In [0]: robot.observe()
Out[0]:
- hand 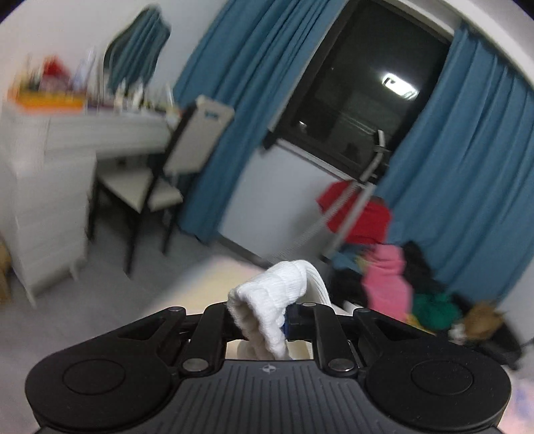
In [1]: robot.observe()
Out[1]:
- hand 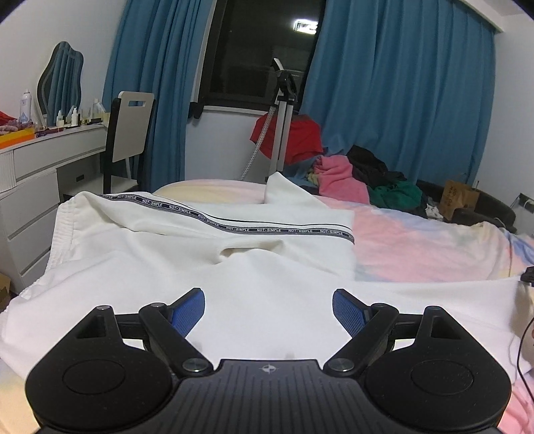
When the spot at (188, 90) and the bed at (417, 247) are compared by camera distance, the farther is the spot at (188, 90).
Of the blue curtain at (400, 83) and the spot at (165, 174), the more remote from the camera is the spot at (165, 174).
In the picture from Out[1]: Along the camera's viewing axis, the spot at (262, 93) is 165 centimeters out.
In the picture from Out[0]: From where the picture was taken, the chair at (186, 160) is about 111 centimeters away.
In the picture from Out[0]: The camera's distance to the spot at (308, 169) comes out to 161 centimeters.
